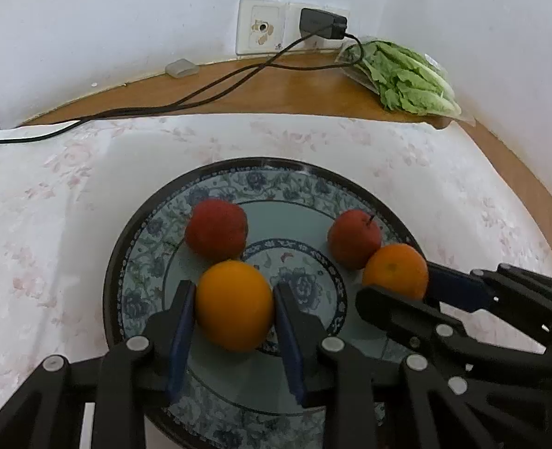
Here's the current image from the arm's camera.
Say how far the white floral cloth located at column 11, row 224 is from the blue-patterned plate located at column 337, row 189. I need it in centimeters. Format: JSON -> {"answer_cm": 22}
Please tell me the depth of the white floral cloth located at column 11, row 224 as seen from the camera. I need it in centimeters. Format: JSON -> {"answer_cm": 13}
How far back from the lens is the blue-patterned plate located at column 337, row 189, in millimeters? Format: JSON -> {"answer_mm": 187}
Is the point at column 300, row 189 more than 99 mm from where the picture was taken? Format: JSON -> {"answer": true}
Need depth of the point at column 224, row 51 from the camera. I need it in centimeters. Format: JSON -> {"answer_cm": 34}
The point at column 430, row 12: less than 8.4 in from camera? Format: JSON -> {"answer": false}
